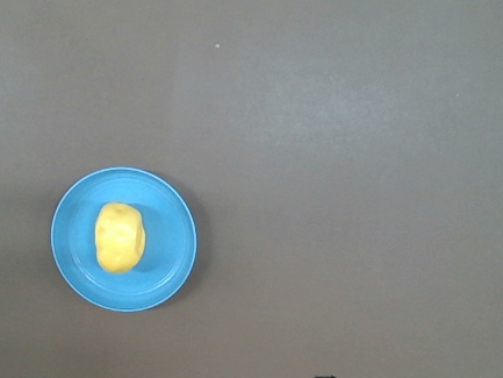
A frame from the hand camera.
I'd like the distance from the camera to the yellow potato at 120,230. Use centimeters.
The camera is 56.1 cm from the yellow potato at 120,230.

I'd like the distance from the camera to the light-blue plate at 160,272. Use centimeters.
The camera is 62.0 cm from the light-blue plate at 160,272.

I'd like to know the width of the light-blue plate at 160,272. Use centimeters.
20.1 cm

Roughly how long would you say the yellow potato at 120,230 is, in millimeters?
Looks like 89 mm.

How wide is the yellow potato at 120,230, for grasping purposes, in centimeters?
6.3 cm or so.

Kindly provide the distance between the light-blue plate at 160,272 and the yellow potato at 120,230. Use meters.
About 0.094 m, straight-line.

